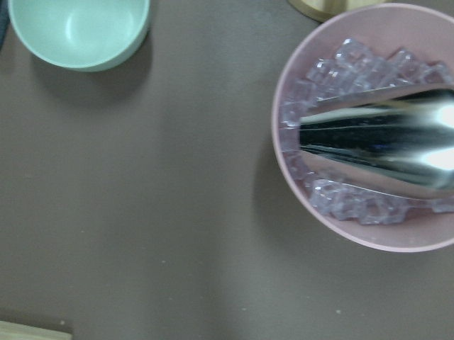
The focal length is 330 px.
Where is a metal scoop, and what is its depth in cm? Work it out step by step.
Location: (384, 141)
Endpoints: (377, 90), (377, 190)
Size in pixels = 190 − 90 = 100 px
Real size ≈ 8.3 cm
Distance = focal length × real size / size in pixels = 330 × 8.3 / 100 = 27.4 cm
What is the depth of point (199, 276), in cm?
35.0
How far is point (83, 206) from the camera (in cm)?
35.4
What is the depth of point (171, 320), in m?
0.35
